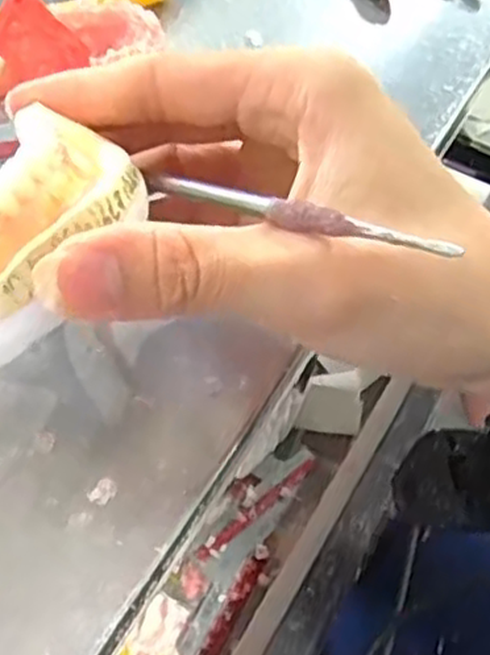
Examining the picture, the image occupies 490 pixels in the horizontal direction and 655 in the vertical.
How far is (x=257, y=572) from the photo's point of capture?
1.228 feet

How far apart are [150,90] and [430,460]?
5.53 inches

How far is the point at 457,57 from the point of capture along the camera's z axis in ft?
1.157

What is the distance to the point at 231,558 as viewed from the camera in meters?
0.377

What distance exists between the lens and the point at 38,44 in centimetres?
30.2

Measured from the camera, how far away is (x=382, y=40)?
0.358 metres

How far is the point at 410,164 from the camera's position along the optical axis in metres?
0.191

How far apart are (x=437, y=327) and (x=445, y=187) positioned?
37mm

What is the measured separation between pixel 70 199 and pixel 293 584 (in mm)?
236

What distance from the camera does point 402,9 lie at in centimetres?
36.3

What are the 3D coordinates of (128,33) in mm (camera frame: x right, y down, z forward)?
(-46, -117, 321)

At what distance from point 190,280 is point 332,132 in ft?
0.171

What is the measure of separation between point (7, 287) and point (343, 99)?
0.089 m

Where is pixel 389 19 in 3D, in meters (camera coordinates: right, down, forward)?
(0.066, -0.140, 0.361)

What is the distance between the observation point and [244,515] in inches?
15.14

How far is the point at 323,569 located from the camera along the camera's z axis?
0.993ft

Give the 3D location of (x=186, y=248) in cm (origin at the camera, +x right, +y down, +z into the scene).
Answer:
(-1.2, -1.7, 16.9)
